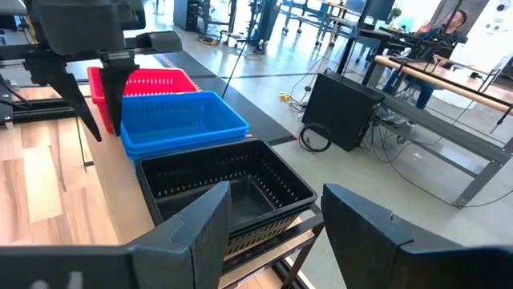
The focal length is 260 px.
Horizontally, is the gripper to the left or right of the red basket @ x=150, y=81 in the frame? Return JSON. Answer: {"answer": "right"}
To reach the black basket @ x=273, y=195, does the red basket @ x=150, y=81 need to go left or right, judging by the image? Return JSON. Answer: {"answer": "right"}
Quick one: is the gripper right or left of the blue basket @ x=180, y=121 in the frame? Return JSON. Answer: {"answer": "right"}
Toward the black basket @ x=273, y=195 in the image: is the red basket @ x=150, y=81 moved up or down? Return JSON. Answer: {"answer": "down"}
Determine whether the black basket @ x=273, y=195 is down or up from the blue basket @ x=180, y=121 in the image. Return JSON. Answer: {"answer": "down"}
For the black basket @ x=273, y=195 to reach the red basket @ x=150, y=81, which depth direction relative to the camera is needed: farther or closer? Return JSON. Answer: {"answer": "farther"}
